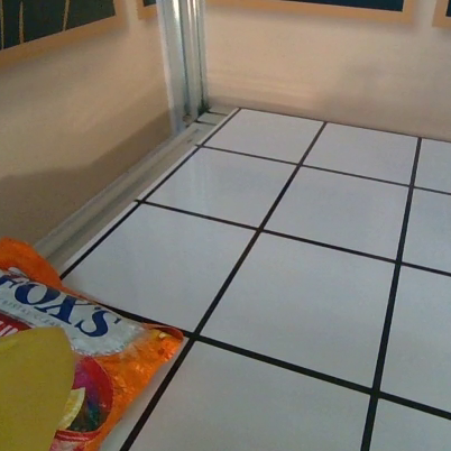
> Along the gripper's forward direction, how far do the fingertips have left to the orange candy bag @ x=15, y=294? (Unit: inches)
4.0
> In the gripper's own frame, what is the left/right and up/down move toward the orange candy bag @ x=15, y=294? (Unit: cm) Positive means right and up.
[-13.4, -6.9]
